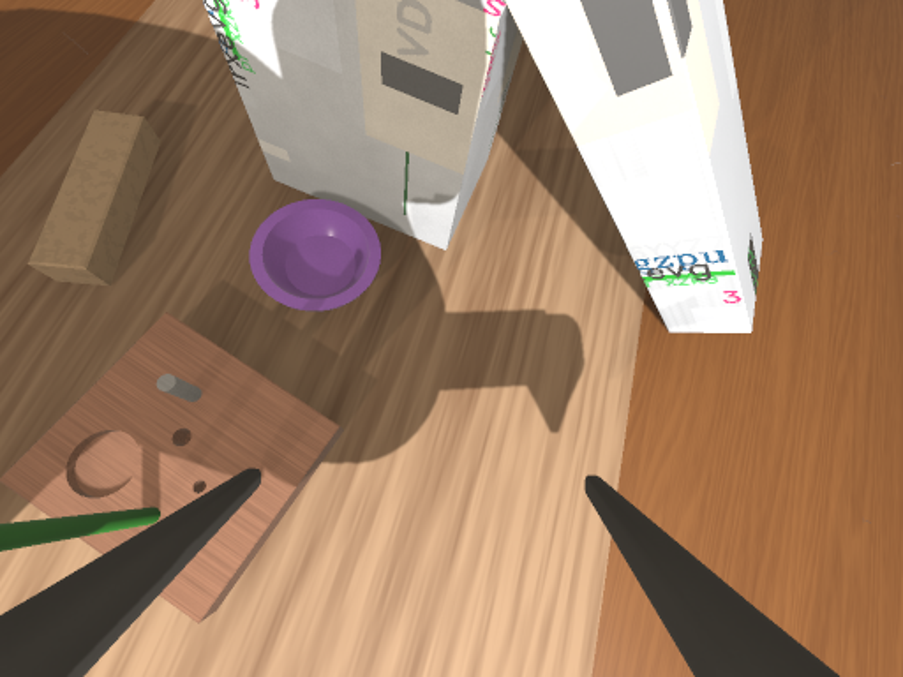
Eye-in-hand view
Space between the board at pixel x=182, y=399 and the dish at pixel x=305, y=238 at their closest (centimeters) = 2.6
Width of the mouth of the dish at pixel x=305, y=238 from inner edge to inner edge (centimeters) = 4.2
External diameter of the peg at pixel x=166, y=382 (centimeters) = 0.5
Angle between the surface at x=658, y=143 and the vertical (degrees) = 0
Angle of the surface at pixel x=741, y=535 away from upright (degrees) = 90
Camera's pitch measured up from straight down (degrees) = 20
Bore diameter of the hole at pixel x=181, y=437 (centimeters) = 0.6
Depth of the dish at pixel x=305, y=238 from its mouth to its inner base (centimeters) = 1.0
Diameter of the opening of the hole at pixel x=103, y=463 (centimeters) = 2.1
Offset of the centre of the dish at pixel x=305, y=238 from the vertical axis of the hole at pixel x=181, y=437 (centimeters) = 8.3
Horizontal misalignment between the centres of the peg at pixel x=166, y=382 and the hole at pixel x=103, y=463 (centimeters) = 3.2
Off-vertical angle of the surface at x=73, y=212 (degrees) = 90
